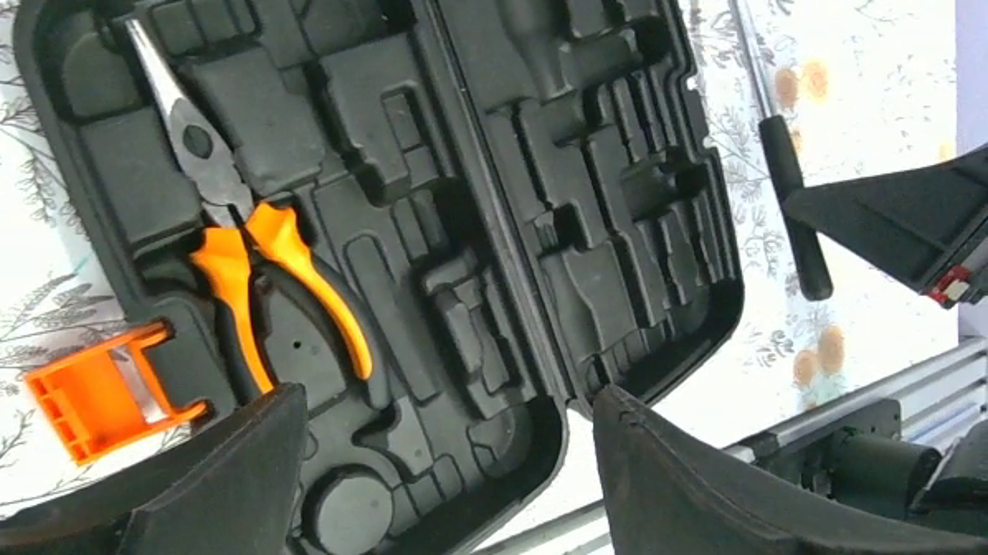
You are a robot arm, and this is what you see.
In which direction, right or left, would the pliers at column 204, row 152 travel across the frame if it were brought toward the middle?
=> right
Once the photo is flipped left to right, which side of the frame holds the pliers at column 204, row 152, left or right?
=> right
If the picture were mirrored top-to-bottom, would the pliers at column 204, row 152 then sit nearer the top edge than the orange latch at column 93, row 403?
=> no
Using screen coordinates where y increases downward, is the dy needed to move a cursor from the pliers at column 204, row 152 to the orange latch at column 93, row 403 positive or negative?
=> positive
